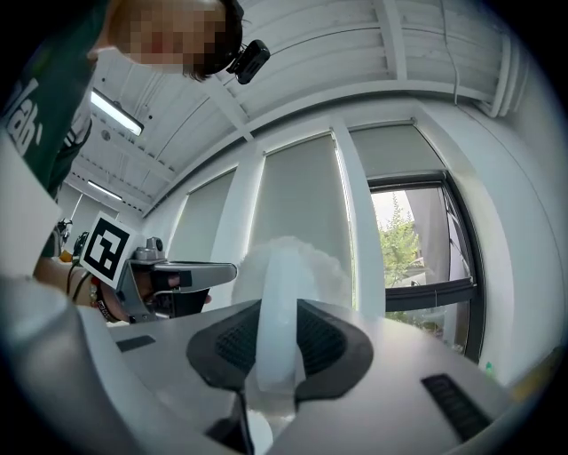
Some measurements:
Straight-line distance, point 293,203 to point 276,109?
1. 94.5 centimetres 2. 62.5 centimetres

1

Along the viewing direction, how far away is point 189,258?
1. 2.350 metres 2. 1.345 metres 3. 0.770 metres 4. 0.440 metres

2

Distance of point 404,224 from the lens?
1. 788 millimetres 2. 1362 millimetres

1

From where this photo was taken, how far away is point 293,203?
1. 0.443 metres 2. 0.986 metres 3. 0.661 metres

2

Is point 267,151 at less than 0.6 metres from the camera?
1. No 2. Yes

1

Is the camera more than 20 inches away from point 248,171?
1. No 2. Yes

2

